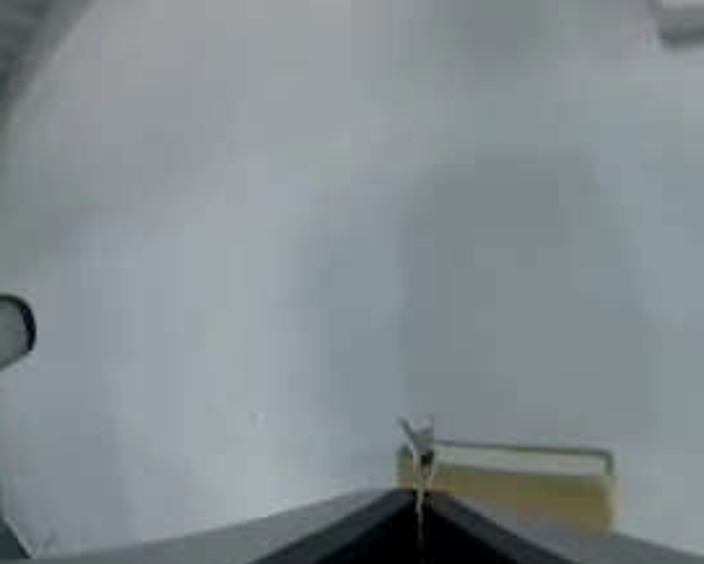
The segment joining the surface at (183, 435) and the surface at (401, 339) has a length of 39.8 cm.
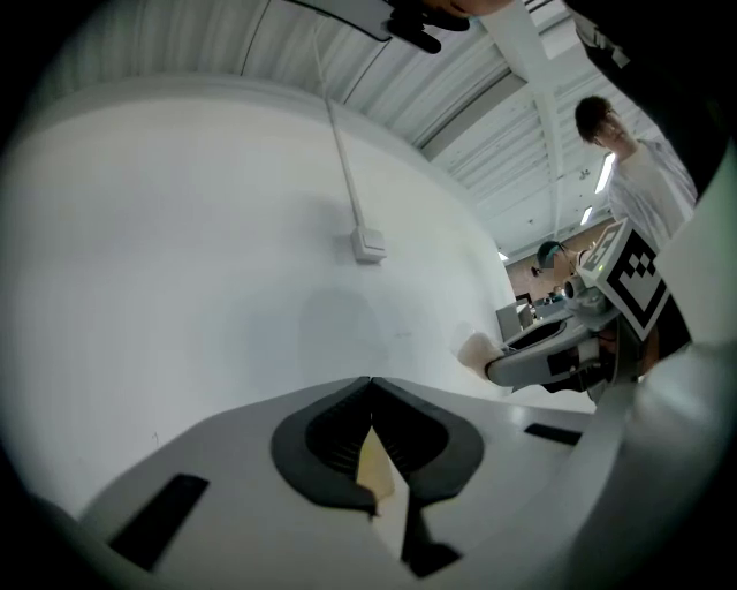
The segment joining the surface at (416, 403) and the surface at (225, 360) has a length of 31.0 cm.
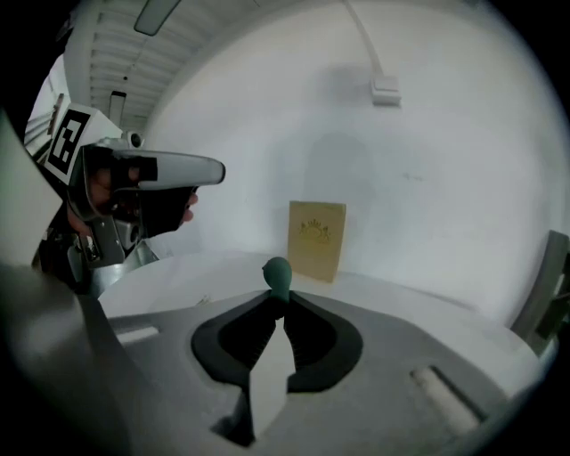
The segment joining the surface at (201, 150) and the surface at (194, 160) has a length of 76.0 cm.
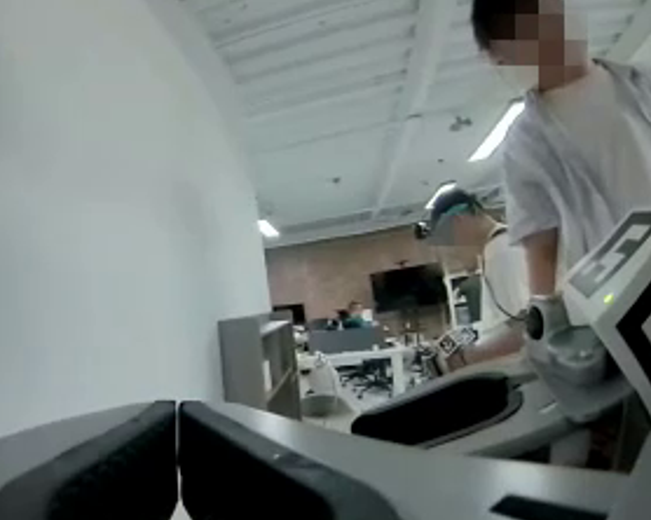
The segment joining the surface at (399, 190) and the surface at (352, 176) has a length of 97.0 cm.
